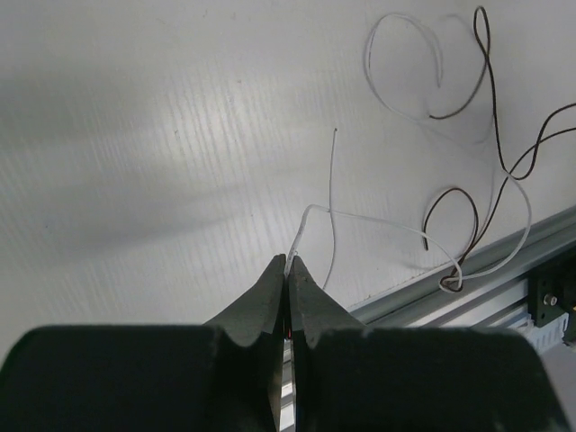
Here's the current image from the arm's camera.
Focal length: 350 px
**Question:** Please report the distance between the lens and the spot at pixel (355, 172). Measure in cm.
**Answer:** 24.7 cm.

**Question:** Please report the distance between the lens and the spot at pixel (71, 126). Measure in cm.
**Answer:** 18.0 cm.

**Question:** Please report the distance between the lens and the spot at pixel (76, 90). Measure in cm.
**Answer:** 17.7 cm.

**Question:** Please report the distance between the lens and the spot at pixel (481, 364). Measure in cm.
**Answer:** 3.0 cm.

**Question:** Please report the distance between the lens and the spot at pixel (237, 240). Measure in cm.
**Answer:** 22.7 cm.

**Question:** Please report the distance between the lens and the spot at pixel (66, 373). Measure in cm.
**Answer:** 3.1 cm.

